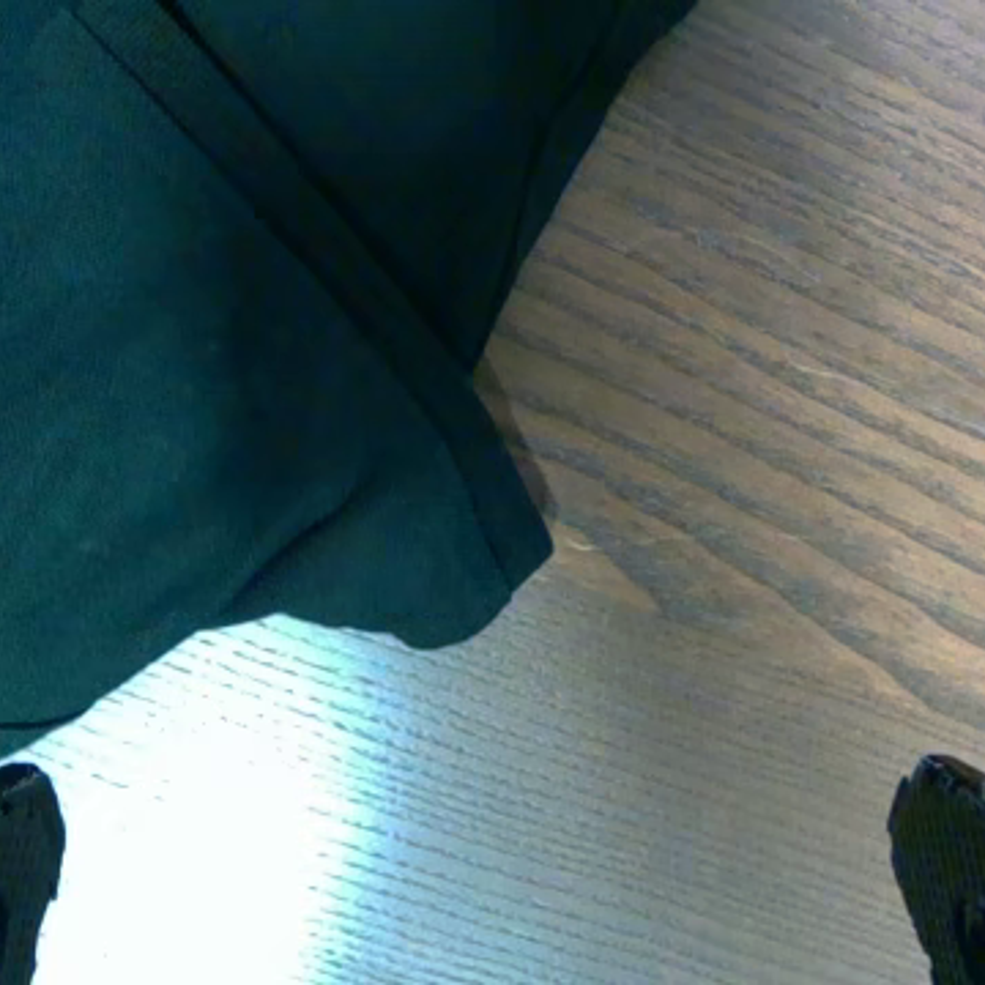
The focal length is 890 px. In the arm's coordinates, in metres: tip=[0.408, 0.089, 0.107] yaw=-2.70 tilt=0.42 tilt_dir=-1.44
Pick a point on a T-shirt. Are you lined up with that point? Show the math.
T-shirt: at (56, 258)
Spot straight below the gripper: (412, 618)
Gap right in the image ≈ -0.073 m
Gap up in the image ≈ 0.075 m
Image right, in the arm's axes = (cos(yaw), sin(yaw)) = (cos(-2.70), sin(-2.70)) = (-0.904, -0.427)
Image up, in the arm's axes = (-sin(yaw), cos(yaw)) = (0.427, -0.904)
Move = gap right × image right + gap up × image up = -0.073 × (-0.904, -0.427) + 0.075 × (0.427, -0.904) = (0.098, -0.037) m
Goal = tip + move = (0.408, 0.089) + (0.098, -0.037) = (0.506, 0.052) m
Length of the move = √(0.098² + (-0.037)²) = 0.105 m
Lined up (within 0.02 m)? 0.105 ≥ 0.02, so no
